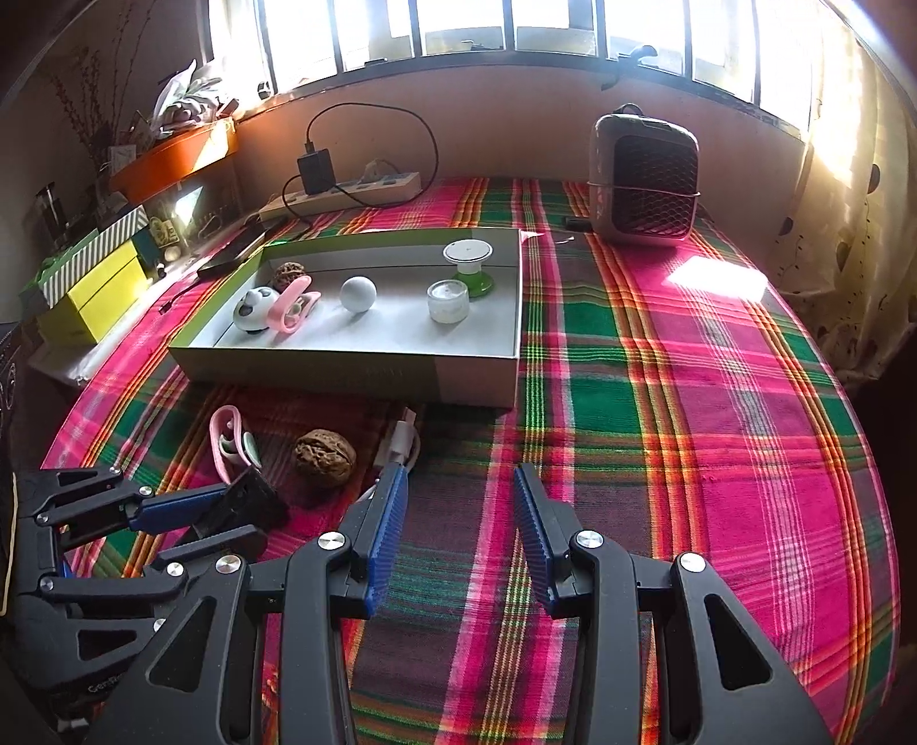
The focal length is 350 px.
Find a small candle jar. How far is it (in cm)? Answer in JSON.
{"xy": [447, 298], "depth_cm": 21.9}
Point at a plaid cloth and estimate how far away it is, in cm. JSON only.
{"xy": [692, 420], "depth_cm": 16.3}
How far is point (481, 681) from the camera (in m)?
0.095
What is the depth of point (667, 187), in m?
0.247
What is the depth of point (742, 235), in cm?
43.2
